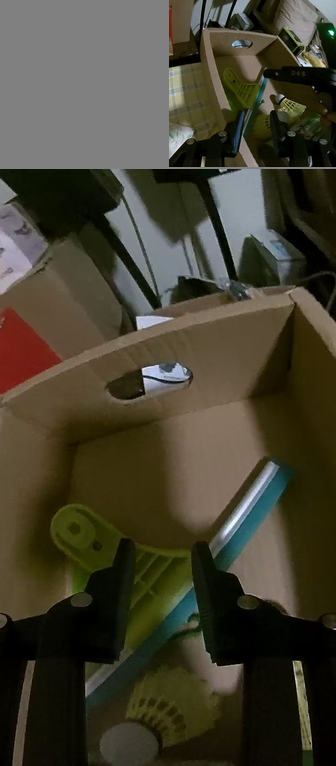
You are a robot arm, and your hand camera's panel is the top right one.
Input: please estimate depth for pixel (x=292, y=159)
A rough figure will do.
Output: Roughly 2 inches.
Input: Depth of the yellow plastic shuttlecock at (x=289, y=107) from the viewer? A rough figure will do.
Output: Roughly 10 inches.
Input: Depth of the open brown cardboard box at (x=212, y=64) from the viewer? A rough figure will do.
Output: Roughly 6 inches.
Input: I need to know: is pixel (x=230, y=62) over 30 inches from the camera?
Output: No.
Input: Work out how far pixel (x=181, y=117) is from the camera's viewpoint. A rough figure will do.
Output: Roughly 7 inches.
